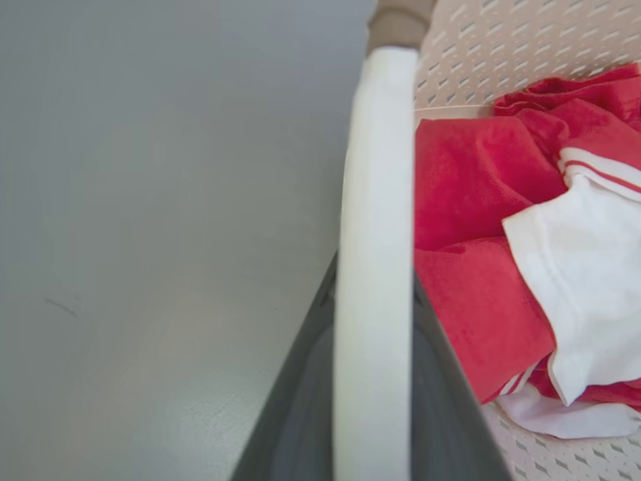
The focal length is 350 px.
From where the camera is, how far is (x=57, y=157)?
181 mm

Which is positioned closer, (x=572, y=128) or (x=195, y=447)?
(x=572, y=128)

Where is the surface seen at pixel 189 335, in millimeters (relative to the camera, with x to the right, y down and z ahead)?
(-71, 51, 198)

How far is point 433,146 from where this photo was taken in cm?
15.4

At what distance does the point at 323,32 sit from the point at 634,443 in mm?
287

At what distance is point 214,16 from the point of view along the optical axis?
0.617ft

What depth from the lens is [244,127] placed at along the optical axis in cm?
19.4

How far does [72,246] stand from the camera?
0.608 ft

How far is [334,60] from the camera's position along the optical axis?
19.9cm

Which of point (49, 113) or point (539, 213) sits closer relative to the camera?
point (539, 213)

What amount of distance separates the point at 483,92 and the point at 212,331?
0.635 feet

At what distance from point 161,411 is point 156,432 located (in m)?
0.012

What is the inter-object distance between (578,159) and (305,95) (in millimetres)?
142

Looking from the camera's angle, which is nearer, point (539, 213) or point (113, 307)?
point (539, 213)

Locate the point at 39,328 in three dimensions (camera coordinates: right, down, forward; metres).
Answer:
(-0.141, 0.044, 0.186)

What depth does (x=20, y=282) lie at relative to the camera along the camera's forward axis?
18.3 cm

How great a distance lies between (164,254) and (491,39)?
0.620ft

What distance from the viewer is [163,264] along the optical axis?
193 millimetres

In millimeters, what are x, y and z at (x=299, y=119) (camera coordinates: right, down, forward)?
(-12, -68, 198)

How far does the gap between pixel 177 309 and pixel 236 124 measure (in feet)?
0.343

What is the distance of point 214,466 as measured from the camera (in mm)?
202
